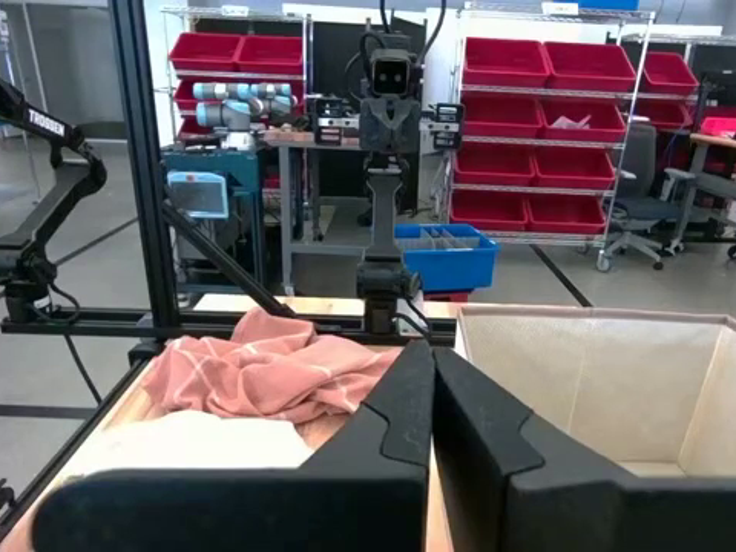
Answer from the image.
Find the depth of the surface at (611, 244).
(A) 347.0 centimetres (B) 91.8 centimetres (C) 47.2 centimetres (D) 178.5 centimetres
(A)
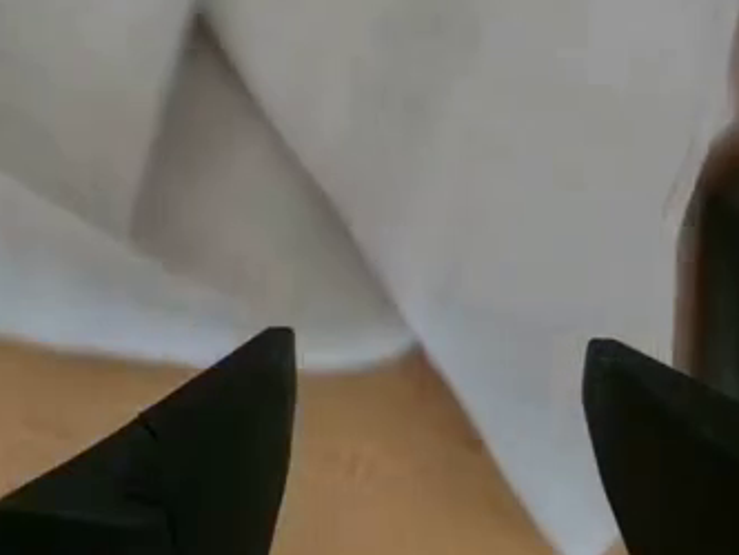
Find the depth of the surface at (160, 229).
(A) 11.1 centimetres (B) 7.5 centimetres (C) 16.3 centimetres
(C)
